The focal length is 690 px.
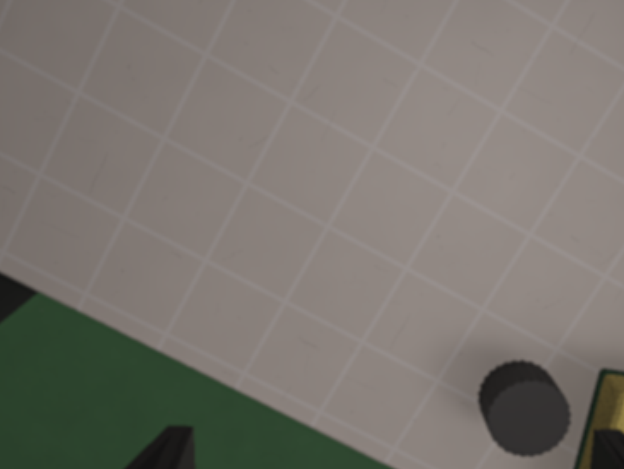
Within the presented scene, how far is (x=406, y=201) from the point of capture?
32.8 centimetres

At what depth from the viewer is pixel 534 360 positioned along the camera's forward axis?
0.347m

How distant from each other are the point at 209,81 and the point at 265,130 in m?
0.034

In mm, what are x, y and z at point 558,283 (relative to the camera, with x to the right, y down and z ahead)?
(122, 24, 336)

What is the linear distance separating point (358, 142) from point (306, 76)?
39 mm

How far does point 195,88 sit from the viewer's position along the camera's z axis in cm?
31.8

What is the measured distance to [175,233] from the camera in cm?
33.6

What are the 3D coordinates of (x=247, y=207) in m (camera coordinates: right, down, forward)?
(-0.031, -0.013, 0.332)

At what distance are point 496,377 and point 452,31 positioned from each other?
0.554 feet

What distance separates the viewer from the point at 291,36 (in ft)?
1.018

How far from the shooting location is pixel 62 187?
33.2 centimetres

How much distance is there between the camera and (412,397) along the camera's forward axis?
1.164 feet

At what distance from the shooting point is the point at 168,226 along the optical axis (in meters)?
0.335
